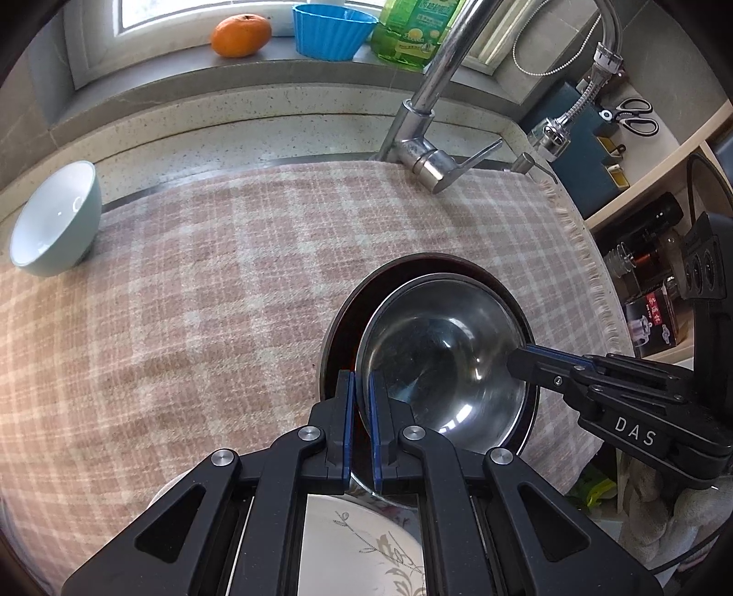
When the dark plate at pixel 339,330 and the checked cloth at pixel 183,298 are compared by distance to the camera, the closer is the dark plate.
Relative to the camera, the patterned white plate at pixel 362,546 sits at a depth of 12.9 cm.
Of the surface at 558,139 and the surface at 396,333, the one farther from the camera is the surface at 558,139.
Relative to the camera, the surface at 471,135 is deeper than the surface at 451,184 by 12.5 cm.
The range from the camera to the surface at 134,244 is 17.7 cm.
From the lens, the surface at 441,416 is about 15.5 cm away.
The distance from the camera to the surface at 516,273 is 28.3 cm.
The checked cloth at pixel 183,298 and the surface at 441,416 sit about 19.2 cm from each other.
